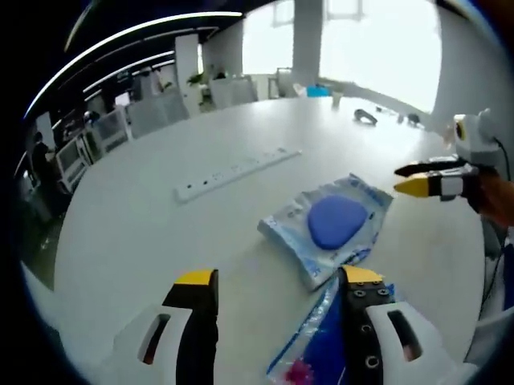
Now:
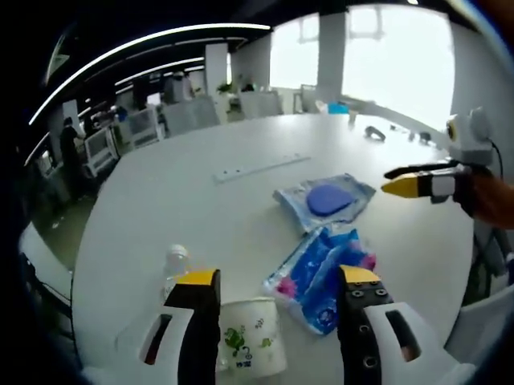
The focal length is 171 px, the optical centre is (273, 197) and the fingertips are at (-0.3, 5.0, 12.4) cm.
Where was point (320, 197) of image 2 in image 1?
[324, 219]
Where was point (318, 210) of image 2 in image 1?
[325, 241]
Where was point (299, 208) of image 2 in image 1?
[299, 243]
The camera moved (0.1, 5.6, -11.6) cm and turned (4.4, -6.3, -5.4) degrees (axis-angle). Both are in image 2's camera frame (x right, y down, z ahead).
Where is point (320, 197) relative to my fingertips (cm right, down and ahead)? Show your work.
Same point in image 1: (324, 219)
Lens distortion: small
Without the rotation = (324, 219) rotated by (-4.4, 6.3, 5.4) degrees = (343, 240)
Disparity in y = 240 - 197 = 43 px
Pixels from centre = 240 - 197 = 43 px
Depth = (focal length × move down - pixels from centre × move ahead) / disparity = (171 × 5.6 - 43 × (-11.6)) / 43 = (957.6 - (-498.8)) / 43 = 1456.4 / 43 = 33.9 cm
Right of the camera ≈ 9.5 cm
Down from the camera ≈ 0.0 cm
From the fingertips = (right, down, depth) - fingertips = (9.5, 0.0, 33.9) - (-0.3, 5.0, 12.4) = (9.8, -5.0, 21.5) cm
Between the fingers? no
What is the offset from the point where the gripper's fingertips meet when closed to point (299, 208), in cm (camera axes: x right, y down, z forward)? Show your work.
Same point in image 1: (299, 243)
Lens distortion: small
Without the rotation = (299, 243) rotated by (-4.4, 6.3, 5.4) degrees = (314, 262)
Disparity in y = 262 - 208 = 54 px
Pixels from centre = 262 - 197 = 65 px
Depth = (focal length × move down - pixels from centre × move ahead) / disparity = (171 × 5.6 - 65 × (-11.6)) / 54 = (957.6 - (-754)) / 54 = 1711.6 / 54 = 31.7 cm
Right of the camera ≈ 5.0 cm
Down from the camera ≈ 2.1 cm
From the fingertips = (right, down, depth) - fingertips = (5.0, 2.1, 31.7) - (-0.3, 5.0, 12.4) = (5.3, -2.9, 19.3) cm
Between the fingers? no
